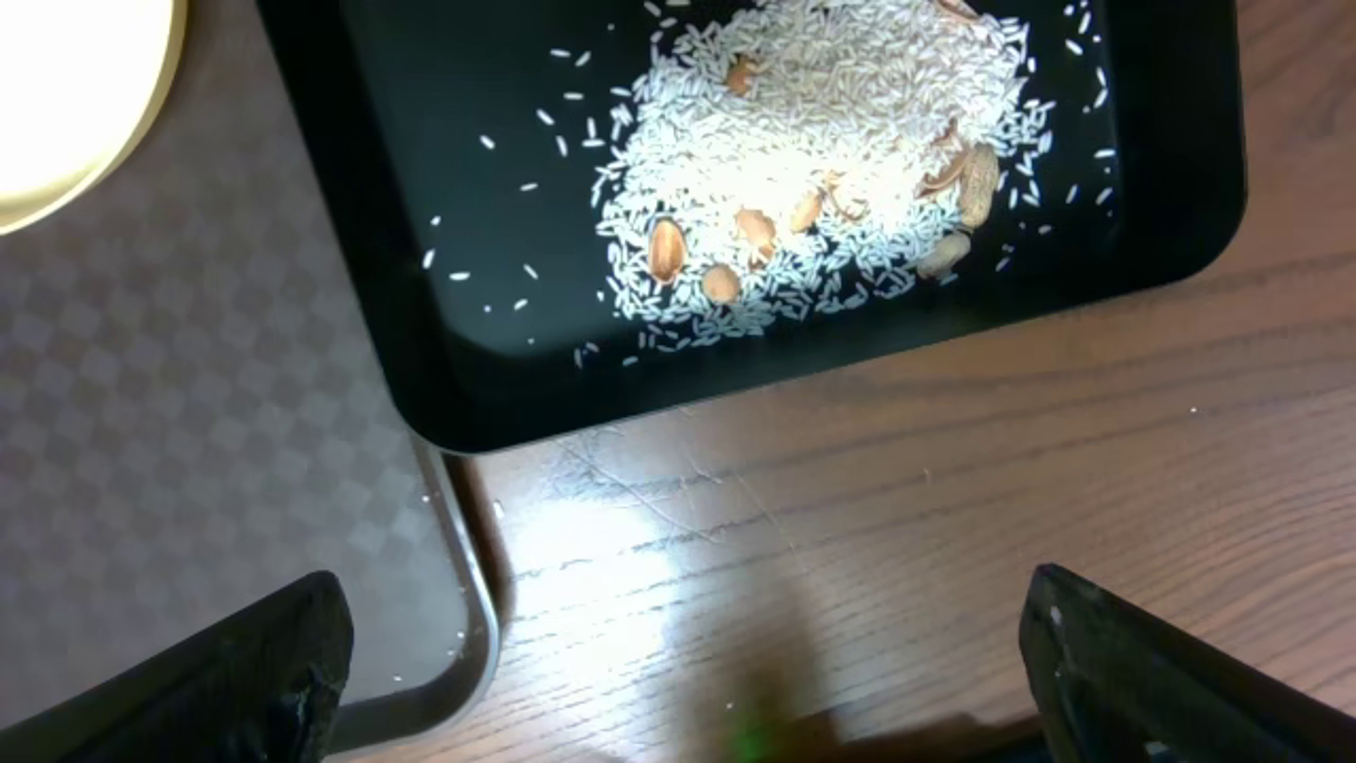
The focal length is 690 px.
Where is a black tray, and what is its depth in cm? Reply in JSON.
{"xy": [403, 191], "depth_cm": 23.7}
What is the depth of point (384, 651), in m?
0.275
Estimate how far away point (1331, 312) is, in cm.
26.1
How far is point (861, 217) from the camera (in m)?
0.242
